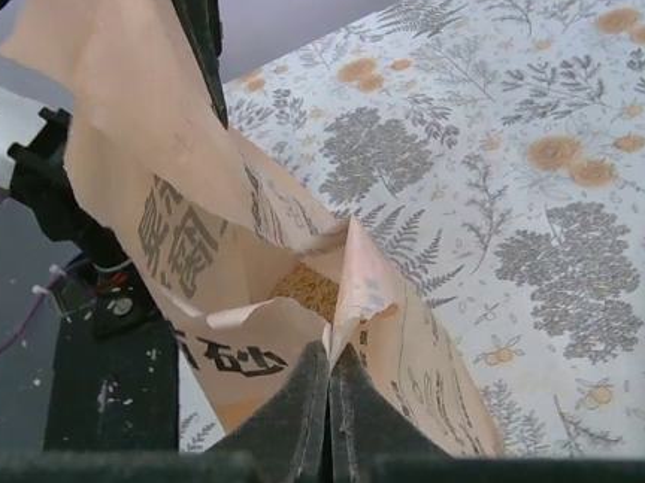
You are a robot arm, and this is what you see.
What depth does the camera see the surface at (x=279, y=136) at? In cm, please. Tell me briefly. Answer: About 63.7 centimetres from the camera.
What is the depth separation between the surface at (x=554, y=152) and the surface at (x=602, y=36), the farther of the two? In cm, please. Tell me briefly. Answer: 7.8 centimetres.
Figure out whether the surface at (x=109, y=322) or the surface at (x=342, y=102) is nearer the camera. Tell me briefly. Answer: The surface at (x=109, y=322) is nearer the lens.
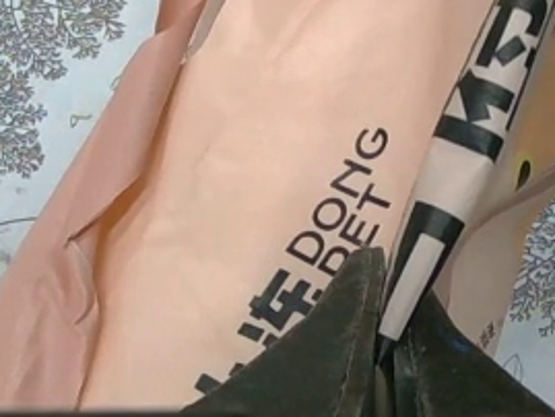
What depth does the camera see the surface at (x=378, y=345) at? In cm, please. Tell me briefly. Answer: About 10.1 centimetres from the camera.
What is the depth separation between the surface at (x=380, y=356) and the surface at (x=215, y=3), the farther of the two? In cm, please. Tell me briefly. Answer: 8.2 centimetres.
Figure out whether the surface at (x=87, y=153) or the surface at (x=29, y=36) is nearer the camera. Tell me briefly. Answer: The surface at (x=87, y=153) is nearer the lens.
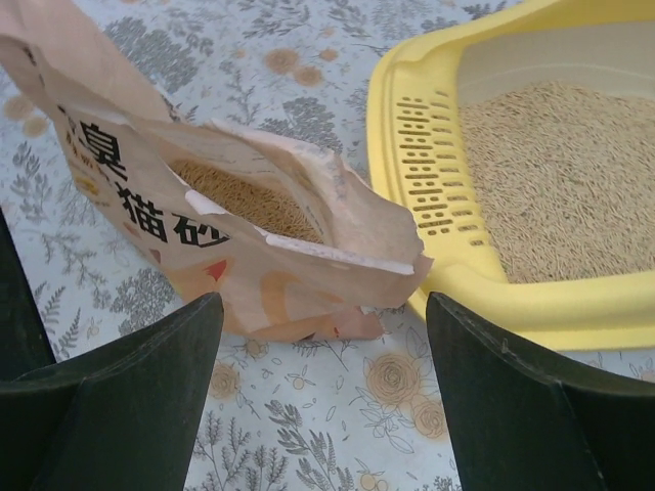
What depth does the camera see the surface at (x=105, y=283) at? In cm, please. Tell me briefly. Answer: About 37.0 centimetres from the camera.
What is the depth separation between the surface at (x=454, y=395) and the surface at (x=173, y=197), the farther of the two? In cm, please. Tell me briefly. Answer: 5.4 centimetres.
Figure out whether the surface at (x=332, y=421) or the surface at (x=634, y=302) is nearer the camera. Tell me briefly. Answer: The surface at (x=634, y=302) is nearer the lens.
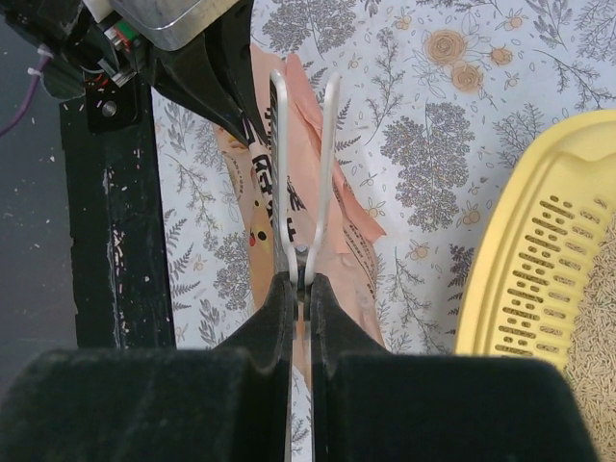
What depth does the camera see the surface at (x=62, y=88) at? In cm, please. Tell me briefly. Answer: About 48.3 centimetres from the camera.
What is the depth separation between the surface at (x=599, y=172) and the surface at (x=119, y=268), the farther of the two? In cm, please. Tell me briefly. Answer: 17.6 centimetres.
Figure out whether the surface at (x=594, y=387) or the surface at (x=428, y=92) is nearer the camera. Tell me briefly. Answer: The surface at (x=594, y=387) is nearer the lens.
